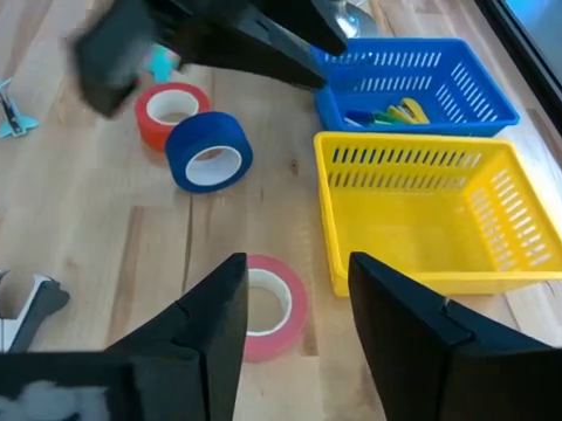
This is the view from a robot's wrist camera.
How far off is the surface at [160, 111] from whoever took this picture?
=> 32.4 cm
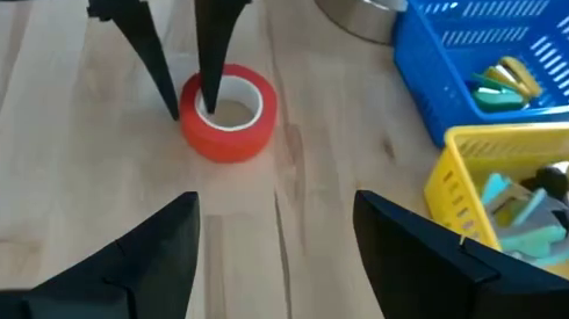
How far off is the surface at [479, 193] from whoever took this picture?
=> 25.7 cm
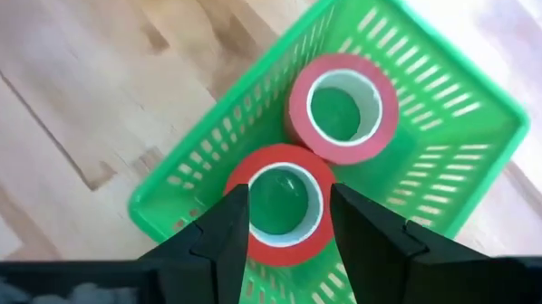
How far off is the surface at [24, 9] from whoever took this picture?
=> 17.2 cm
